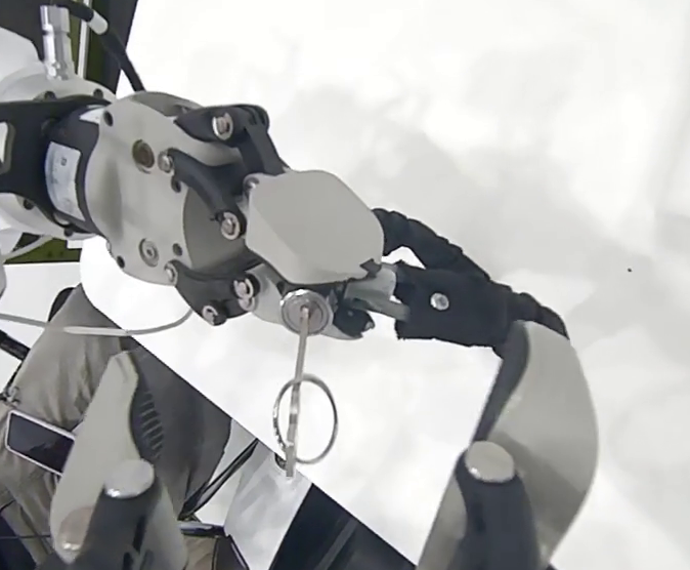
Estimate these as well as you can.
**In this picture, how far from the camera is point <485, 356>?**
It's 393 millimeters away.

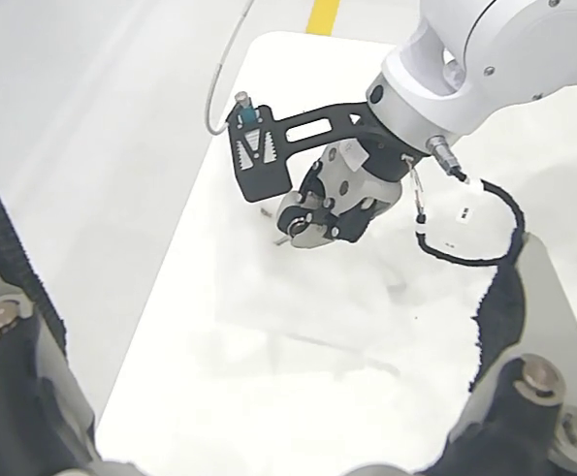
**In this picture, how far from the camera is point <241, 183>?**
It's 313 millimeters away.

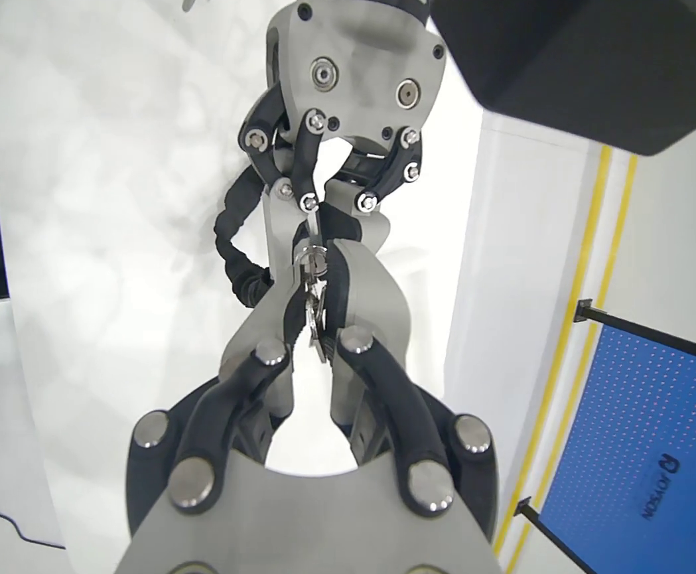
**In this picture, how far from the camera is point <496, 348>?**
It's 1709 millimeters away.

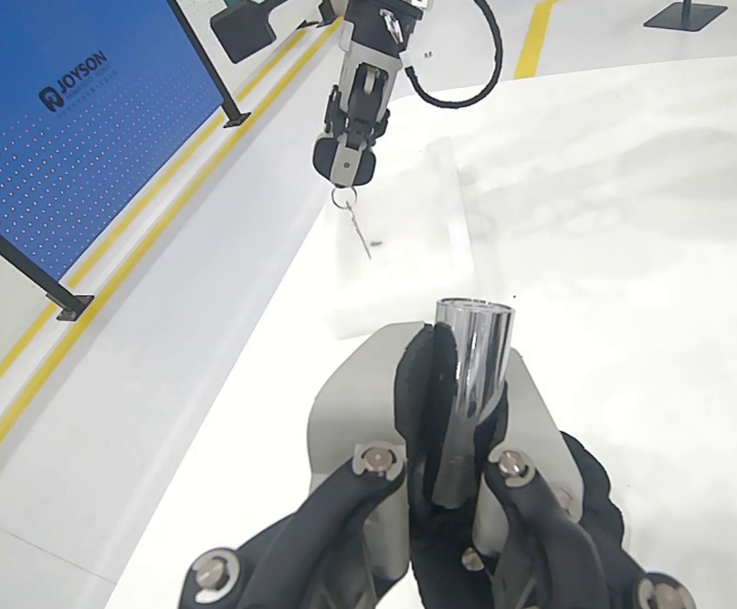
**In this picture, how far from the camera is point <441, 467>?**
It's 105 millimeters away.

